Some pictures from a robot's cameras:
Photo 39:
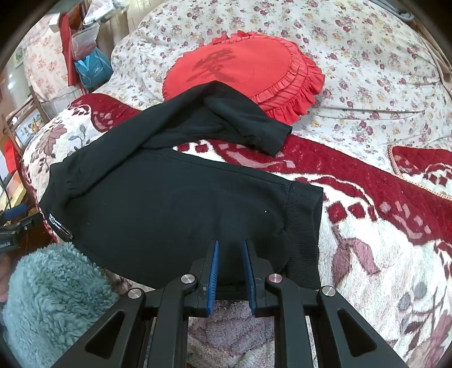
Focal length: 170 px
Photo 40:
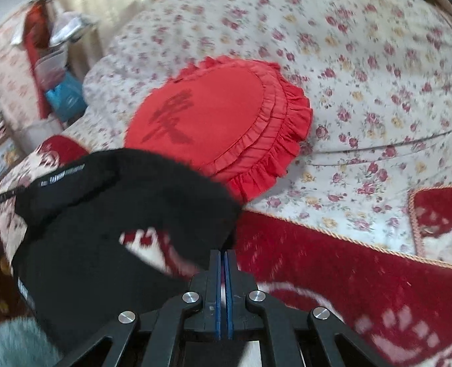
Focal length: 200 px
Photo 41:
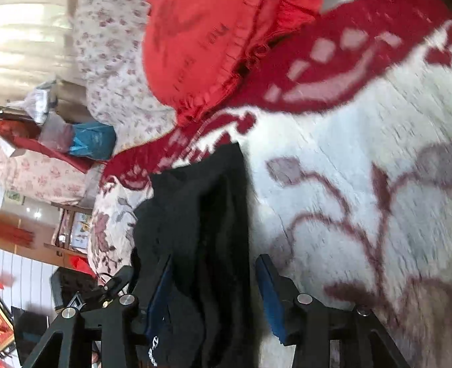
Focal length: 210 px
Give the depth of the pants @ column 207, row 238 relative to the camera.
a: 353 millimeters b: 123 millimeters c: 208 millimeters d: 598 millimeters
b: 123 millimeters
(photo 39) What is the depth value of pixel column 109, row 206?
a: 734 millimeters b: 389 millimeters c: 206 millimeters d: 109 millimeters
c: 206 millimeters
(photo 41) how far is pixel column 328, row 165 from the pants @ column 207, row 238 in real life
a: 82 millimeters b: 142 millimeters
a: 82 millimeters
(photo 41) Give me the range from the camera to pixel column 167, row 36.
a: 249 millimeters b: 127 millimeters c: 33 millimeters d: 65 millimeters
a: 249 millimeters
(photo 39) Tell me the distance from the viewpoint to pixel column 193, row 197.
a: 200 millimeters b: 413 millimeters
a: 200 millimeters
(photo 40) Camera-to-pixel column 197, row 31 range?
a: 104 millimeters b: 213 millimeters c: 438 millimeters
c: 438 millimeters
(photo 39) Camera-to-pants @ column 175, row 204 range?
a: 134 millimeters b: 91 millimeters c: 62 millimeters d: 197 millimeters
d: 197 millimeters
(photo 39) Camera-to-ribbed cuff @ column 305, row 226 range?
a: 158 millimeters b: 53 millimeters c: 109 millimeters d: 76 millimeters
a: 158 millimeters
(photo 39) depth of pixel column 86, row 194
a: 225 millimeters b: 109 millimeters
a: 225 millimeters
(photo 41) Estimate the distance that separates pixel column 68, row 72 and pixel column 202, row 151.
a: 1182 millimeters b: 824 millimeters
a: 1182 millimeters
